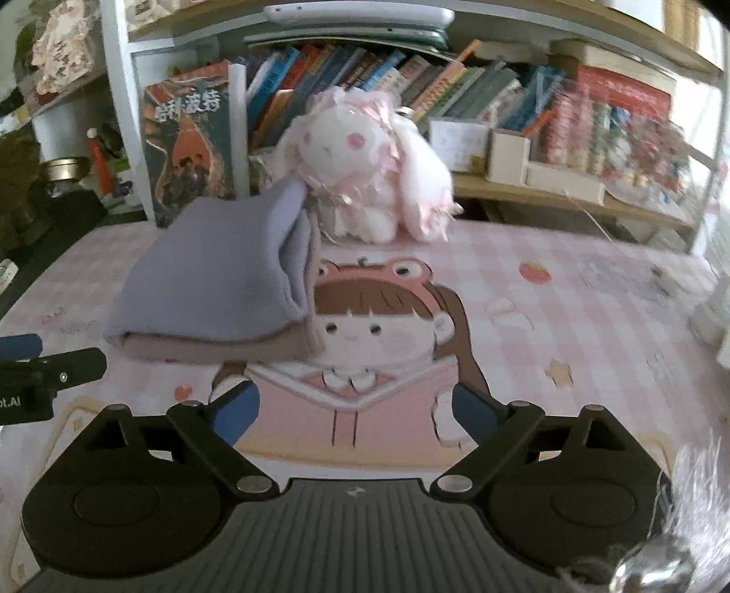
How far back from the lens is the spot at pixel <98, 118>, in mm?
Close to 637 mm.
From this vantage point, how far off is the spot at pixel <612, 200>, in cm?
I'd say 38.9 cm.
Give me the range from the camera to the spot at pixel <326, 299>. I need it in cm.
Depth: 31.3 cm.
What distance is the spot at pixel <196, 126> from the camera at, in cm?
Around 36.9 cm.
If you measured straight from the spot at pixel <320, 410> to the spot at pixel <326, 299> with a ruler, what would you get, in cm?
Roughly 11.8 cm in a straight line.
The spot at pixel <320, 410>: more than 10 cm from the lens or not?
yes
